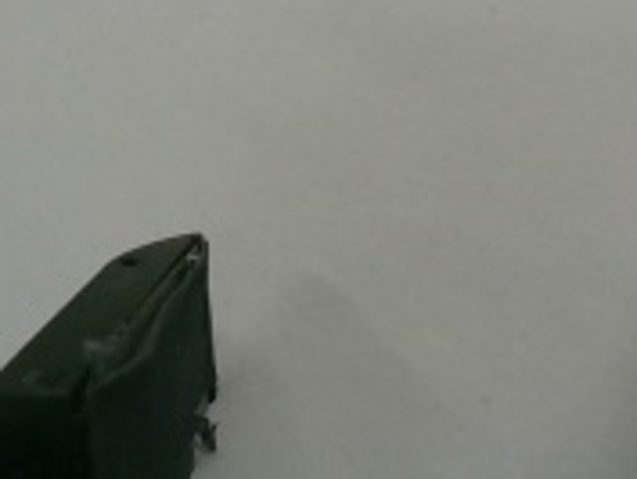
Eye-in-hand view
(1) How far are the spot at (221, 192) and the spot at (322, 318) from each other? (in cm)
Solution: About 2.7 cm
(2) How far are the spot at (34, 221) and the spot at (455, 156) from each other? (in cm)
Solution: About 6.6 cm
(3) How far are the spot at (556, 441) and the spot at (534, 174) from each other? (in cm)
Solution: About 4.2 cm
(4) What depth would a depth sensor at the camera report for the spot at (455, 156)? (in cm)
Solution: About 12.5 cm
